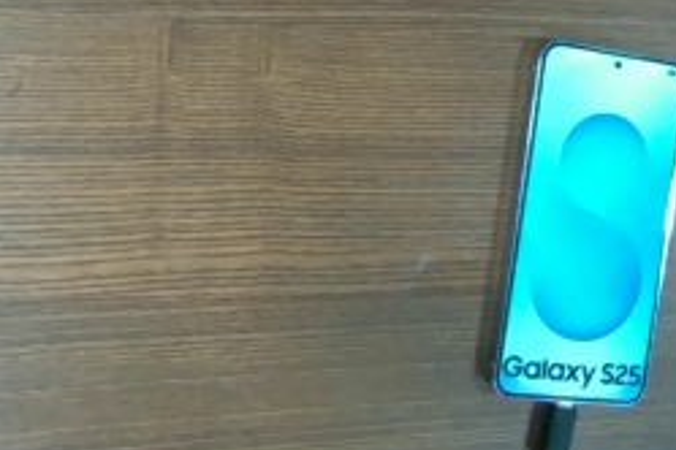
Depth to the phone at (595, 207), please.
About 364 mm.
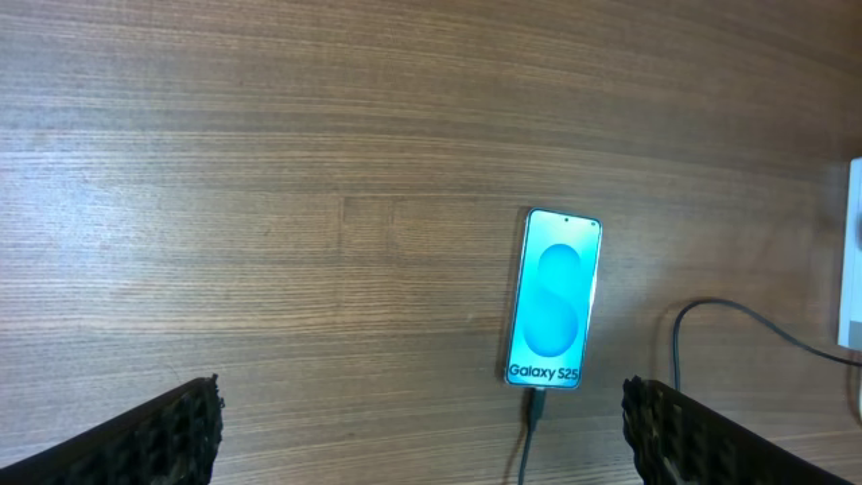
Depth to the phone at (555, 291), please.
About 365 mm.
